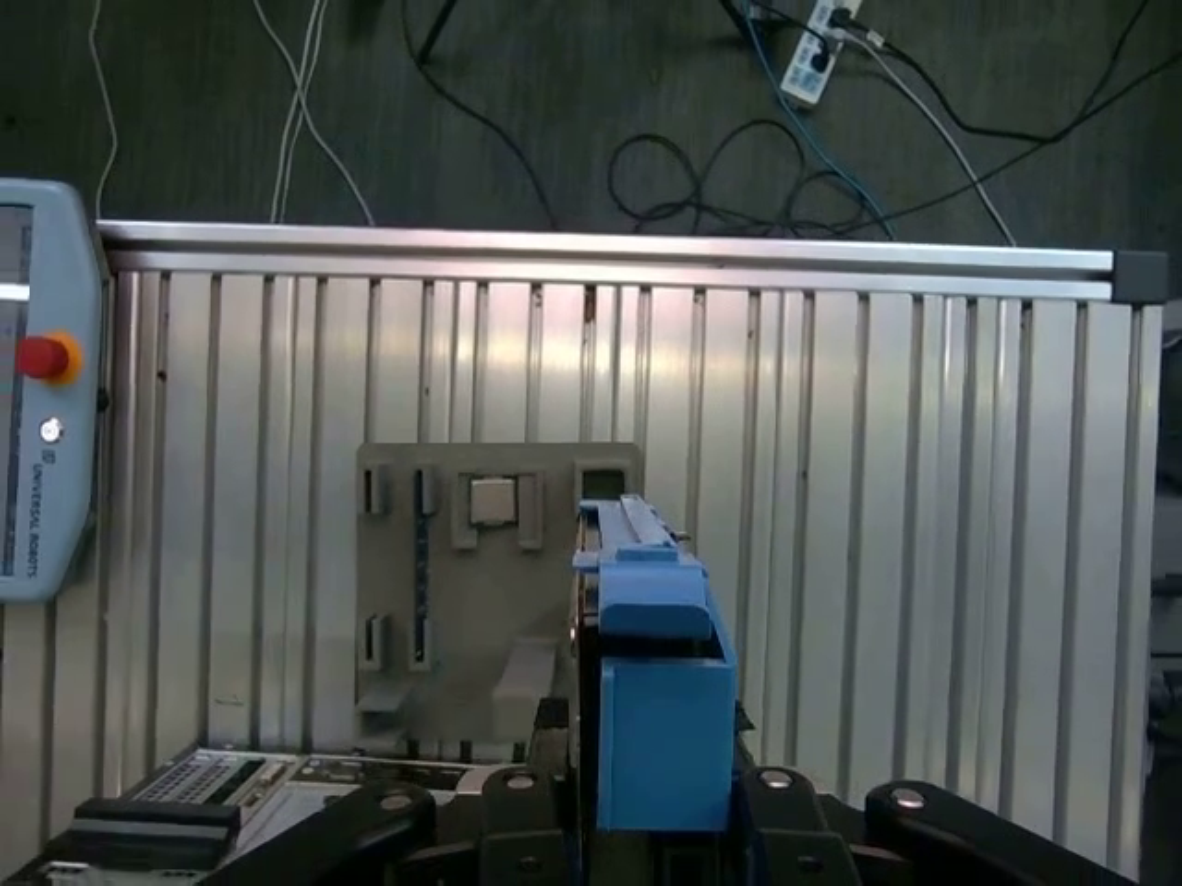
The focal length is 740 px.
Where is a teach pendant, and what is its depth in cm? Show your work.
Position in the image: (39, 423)
Edges: (54, 181), (54, 595)
Size in pixels = 595 - 181 = 414 px
Physical size ~ 29.1 cm
Depth = focal length * physical size / size in pixels = 740 * 29.1 / 414 = 52.0 cm
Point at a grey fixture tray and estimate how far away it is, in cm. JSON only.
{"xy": [471, 591], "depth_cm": 53.3}
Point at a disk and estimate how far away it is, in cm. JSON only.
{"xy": [651, 683], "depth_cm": 11.4}
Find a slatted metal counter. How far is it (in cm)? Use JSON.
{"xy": [924, 554], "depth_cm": 53.4}
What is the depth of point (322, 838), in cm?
9.8
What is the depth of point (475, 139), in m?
1.386
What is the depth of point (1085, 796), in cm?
53.3
